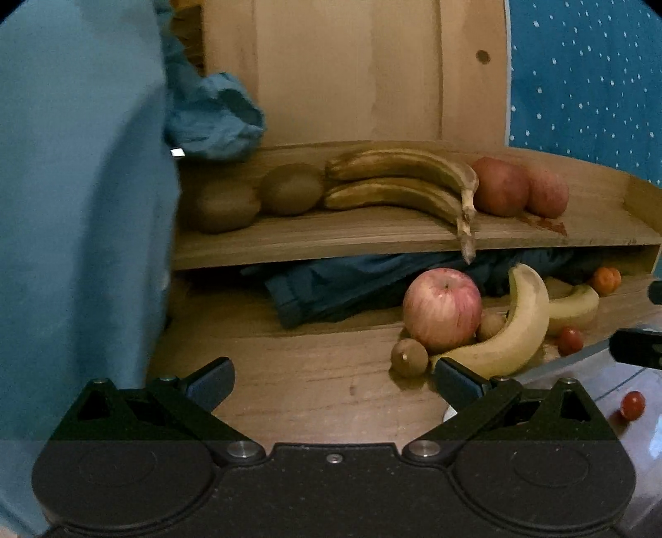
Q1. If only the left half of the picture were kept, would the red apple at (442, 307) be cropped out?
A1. yes

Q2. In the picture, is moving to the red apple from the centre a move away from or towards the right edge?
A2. towards

